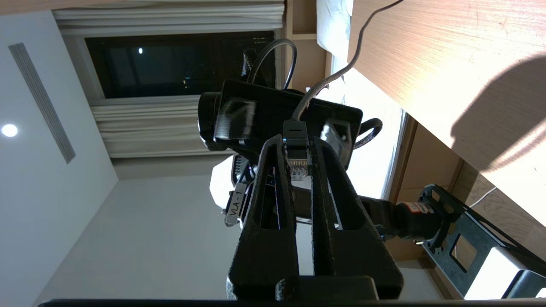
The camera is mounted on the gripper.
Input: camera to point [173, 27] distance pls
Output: 10.2 ft
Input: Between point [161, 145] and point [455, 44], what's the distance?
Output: 11.0 ft
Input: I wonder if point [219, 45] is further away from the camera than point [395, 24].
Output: Yes
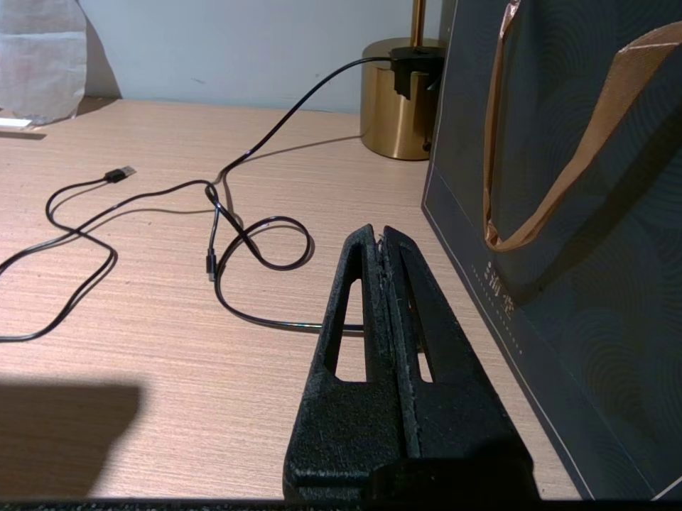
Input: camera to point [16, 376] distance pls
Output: 1.0 ft
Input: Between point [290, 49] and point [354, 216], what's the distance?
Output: 0.9 ft
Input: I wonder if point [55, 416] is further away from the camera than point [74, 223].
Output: No
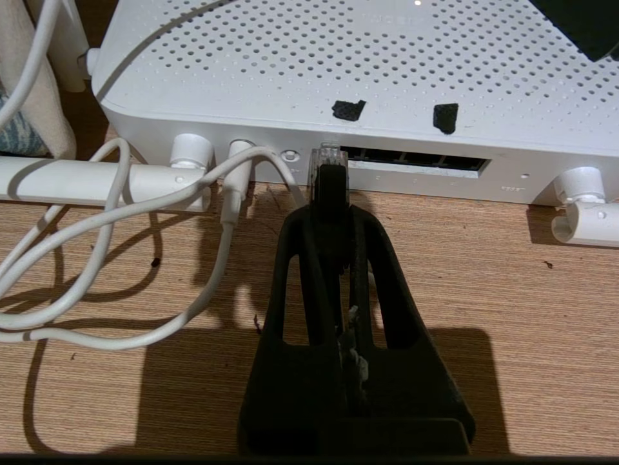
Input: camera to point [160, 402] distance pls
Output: 0.4 ft
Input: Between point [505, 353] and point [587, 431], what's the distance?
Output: 0.1 ft
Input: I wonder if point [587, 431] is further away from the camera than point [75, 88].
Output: No
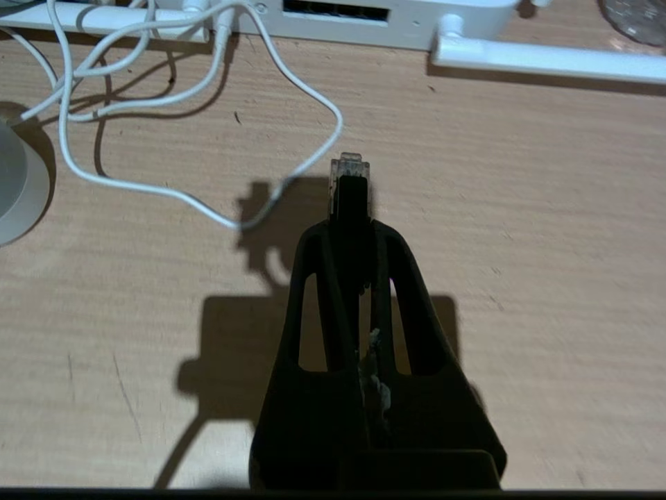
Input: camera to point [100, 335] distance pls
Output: 0.6 ft
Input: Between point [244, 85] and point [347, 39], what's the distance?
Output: 0.2 ft
